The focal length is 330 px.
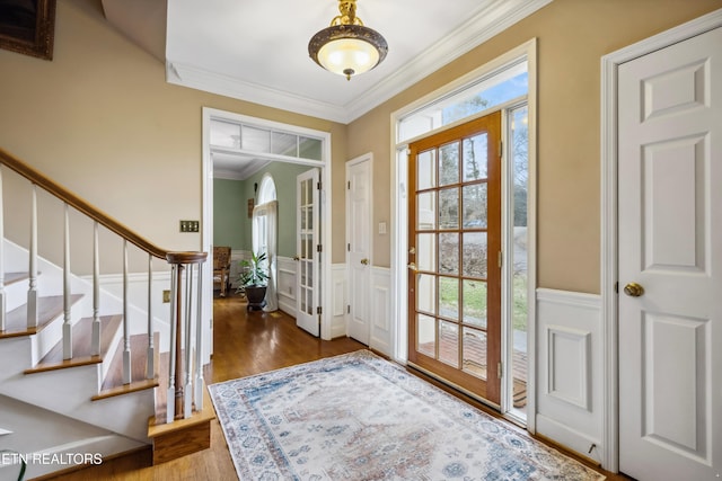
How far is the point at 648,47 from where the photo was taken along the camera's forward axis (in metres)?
1.49

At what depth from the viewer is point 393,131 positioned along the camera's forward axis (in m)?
3.07

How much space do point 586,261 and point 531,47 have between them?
4.26 feet

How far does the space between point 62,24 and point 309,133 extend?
6.91 ft

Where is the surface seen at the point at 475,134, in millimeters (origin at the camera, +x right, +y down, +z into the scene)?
(813, -753, 2312)

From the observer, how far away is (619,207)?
1.60 metres

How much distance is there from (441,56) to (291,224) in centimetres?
303

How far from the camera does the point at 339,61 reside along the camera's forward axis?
208 cm

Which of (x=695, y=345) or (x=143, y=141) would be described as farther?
(x=143, y=141)

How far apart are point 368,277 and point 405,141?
1449 millimetres

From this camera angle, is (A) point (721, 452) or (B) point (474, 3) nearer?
(A) point (721, 452)

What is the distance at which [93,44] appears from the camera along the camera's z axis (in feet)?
8.52

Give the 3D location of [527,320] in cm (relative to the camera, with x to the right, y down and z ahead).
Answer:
(101, 49, 199)

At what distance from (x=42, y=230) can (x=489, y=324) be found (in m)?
3.34

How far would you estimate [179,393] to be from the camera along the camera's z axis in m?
1.84

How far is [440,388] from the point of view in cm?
250

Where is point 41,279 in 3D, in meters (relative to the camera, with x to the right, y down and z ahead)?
(-2.26, 0.28, 2.30)

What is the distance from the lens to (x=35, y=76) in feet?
7.95

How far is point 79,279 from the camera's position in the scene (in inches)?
96.7

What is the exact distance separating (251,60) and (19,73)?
164 centimetres

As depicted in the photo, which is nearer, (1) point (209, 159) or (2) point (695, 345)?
(2) point (695, 345)

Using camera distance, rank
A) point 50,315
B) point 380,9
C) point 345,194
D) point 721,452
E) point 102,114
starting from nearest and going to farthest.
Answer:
point 721,452
point 50,315
point 380,9
point 102,114
point 345,194

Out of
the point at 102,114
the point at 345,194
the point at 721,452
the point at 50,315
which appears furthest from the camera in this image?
the point at 345,194
